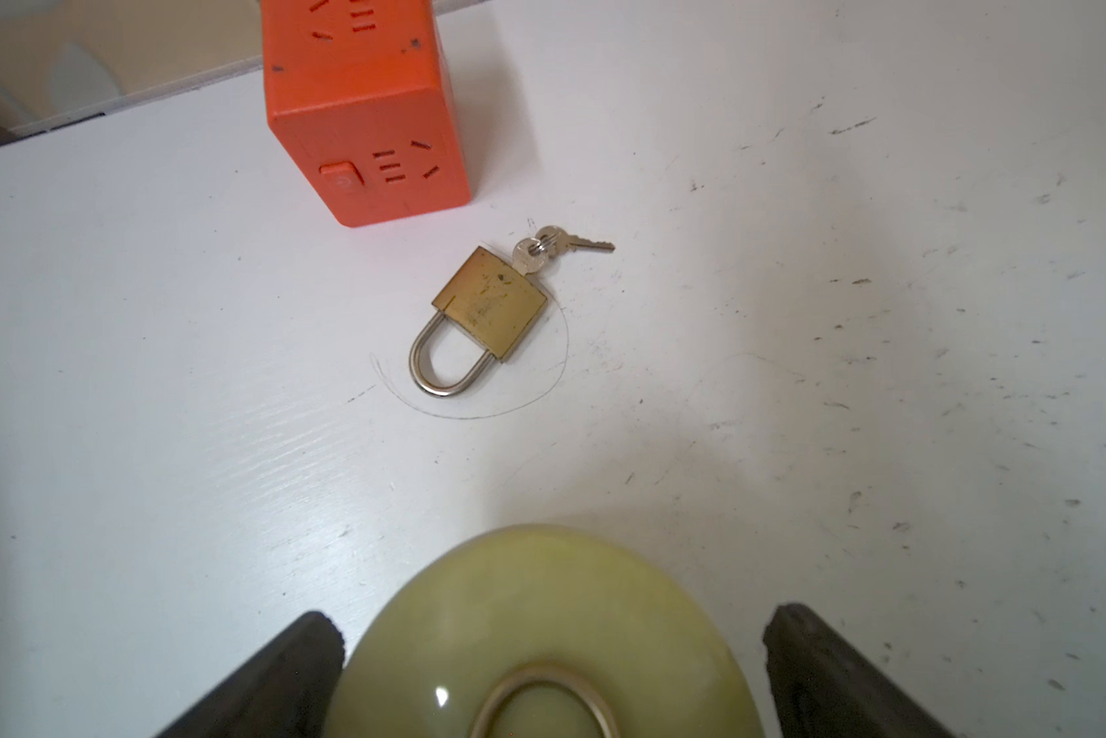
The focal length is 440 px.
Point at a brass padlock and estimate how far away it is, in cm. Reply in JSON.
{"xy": [493, 303], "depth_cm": 17.3}
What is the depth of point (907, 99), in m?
0.21
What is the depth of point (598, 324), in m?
0.18
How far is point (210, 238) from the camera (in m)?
0.19
